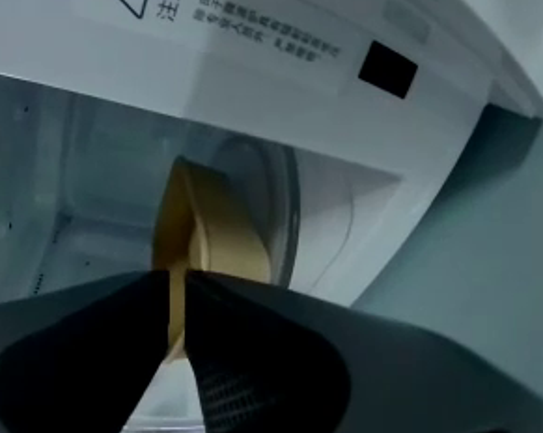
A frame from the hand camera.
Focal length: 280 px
(1) What's the camera depth reading for the spot at pixel (163, 28), in m? Tell me briefly.
Solution: 0.051 meters from the camera.
(2) How far off is the spot at pixel (40, 2) from whoever took this picture, in m? Tell me briefly.
Solution: About 0.035 meters from the camera.
(3) Compare the depth of the spot at pixel (51, 140) and the spot at pixel (323, 280). Which is farther? Tell me briefly.
Solution: That's the spot at pixel (51, 140).
(4) the spot at pixel (275, 137) further from lens than the spot at pixel (53, 213)
Solution: No.
(5) What's the range from the camera to the spot at pixel (43, 191), in m? Tell me briefly.
Solution: Depth: 0.270 meters.
